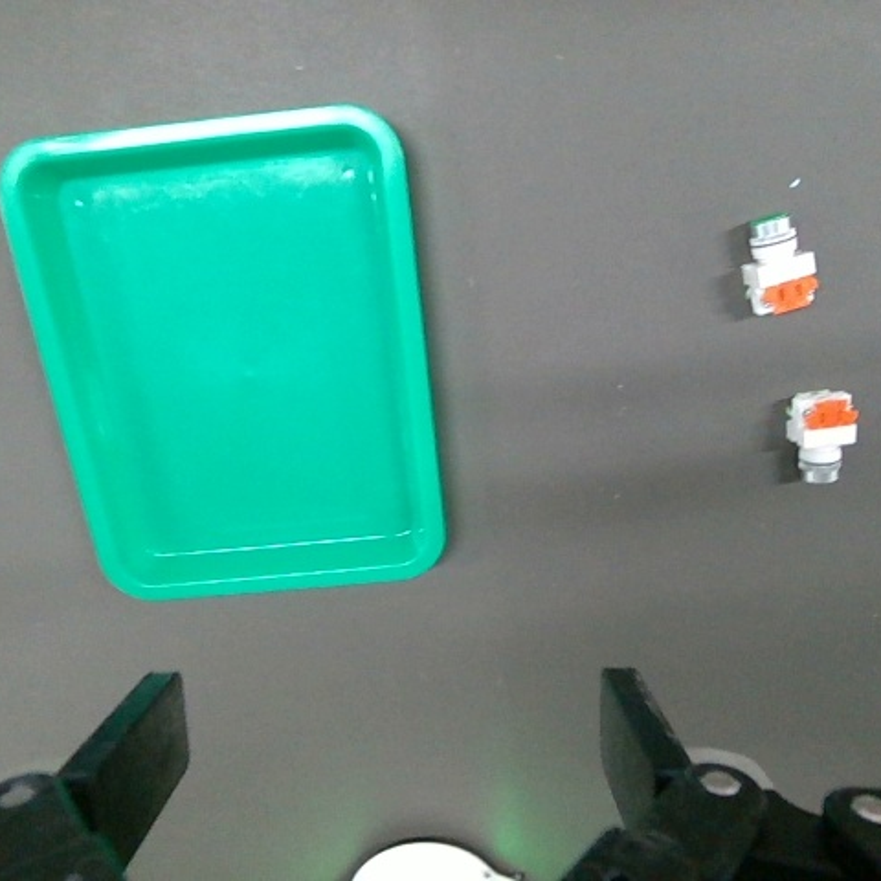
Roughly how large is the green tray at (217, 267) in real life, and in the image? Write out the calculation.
Real size ≈ 33.2 cm
Opposite edges: (195, 121), (247, 592)
Apparent size = sqrt((247 - 195)^2 + (592 - 121)^2) = 474 px
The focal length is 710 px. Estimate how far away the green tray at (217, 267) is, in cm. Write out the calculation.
Depth = focal length * real size / apparent size = 710 * 33.2 / 474 = 49.7 cm
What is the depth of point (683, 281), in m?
0.496
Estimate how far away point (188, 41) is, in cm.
45.0
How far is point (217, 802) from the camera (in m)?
0.647
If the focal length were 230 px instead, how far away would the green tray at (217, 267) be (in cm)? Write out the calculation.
Depth = focal length * real size / apparent size = 230 * 33.2 / 474 = 16.1 cm
